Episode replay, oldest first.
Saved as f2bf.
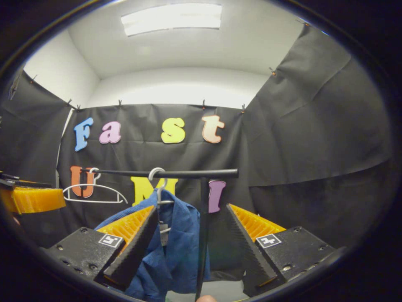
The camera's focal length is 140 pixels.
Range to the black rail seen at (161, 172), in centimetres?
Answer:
29.0
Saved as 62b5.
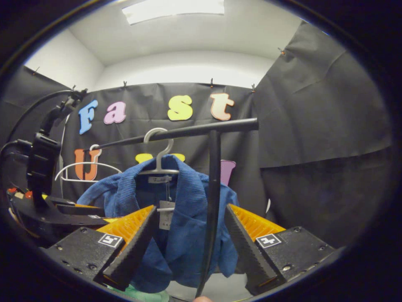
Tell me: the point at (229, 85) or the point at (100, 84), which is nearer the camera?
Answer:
point at (229, 85)
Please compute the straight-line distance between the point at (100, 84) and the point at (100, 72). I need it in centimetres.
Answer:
39.3
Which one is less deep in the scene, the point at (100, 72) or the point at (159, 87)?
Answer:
point at (159, 87)
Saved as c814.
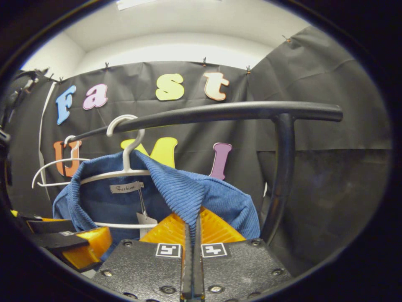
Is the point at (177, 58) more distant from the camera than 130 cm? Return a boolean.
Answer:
False
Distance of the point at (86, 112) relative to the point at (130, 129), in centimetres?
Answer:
80.7
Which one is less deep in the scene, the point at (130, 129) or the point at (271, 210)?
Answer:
point at (271, 210)
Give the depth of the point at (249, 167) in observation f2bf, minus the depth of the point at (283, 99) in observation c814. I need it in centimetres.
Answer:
38.0
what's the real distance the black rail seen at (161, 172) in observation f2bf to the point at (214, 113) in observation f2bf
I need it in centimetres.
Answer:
100.5
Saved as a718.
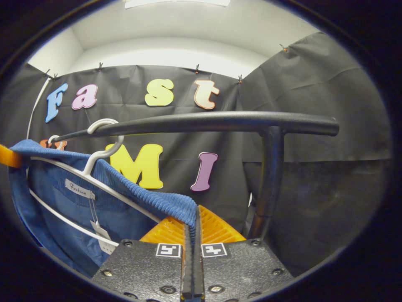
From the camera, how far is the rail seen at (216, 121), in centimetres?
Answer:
10.9
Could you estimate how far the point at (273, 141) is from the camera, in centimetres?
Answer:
9.8
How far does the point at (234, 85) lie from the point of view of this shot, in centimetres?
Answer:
98.1
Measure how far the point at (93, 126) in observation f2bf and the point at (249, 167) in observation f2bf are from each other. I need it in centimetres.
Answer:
128.4
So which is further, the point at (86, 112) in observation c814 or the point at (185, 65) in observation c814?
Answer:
point at (185, 65) in observation c814
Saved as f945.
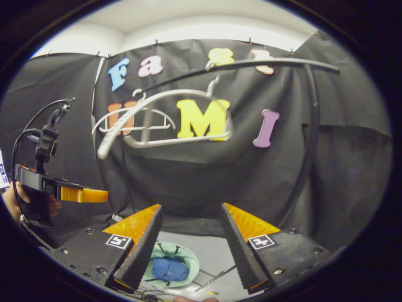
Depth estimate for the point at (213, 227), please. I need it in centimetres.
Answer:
101.4
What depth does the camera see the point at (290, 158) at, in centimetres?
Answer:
78.6
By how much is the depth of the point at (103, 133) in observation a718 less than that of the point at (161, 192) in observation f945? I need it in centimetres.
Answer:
87.4
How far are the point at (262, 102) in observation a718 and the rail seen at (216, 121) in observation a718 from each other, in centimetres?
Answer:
79.3
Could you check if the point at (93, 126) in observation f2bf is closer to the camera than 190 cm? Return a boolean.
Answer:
True
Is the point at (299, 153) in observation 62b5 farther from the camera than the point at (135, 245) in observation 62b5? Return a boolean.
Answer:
True
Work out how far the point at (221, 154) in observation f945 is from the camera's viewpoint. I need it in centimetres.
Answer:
88.6
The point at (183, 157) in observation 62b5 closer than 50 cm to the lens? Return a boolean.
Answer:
False
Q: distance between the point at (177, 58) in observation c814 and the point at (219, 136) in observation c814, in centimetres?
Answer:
82.9
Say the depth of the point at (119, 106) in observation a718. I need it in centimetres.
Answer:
69.9
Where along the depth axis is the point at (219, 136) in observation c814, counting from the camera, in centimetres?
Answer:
84.0
